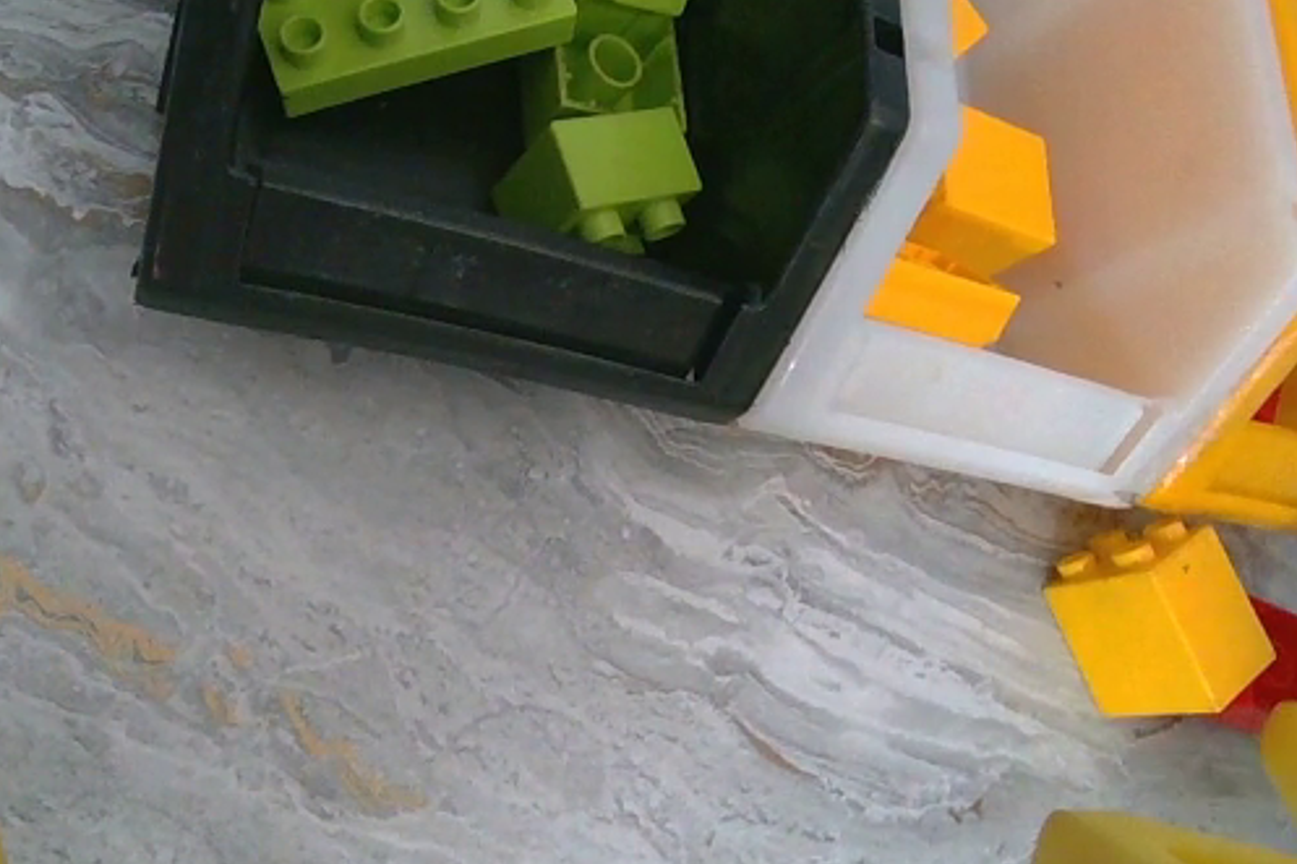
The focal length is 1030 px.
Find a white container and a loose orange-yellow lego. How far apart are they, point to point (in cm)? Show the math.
White container: pixel (1011, 418), depth ≈ 23.1 cm
Loose orange-yellow lego: pixel (1157, 617), depth ≈ 25.3 cm
Offset in the image plane ≈ 6.8 cm
Depth offset = 25.3 - 23.1 = 2.2 cm
Straight-line distance = √(offset in the image plane² + depth offset²) = √(6.8² + 2.2²) = 7.1 cm
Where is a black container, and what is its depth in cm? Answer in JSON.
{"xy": [437, 288], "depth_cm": 18.1}
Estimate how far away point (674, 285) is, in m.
0.192
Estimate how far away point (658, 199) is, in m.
0.211
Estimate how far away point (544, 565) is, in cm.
21.7
